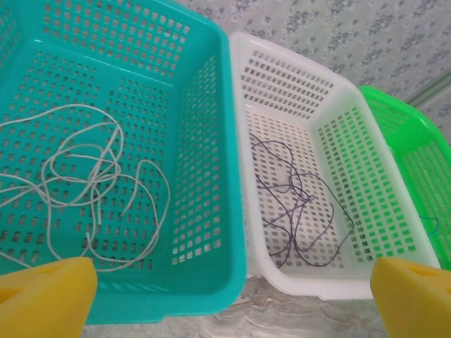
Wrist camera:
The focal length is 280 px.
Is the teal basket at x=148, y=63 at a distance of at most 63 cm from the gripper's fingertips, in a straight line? Yes.
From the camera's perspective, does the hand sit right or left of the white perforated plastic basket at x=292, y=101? Left.
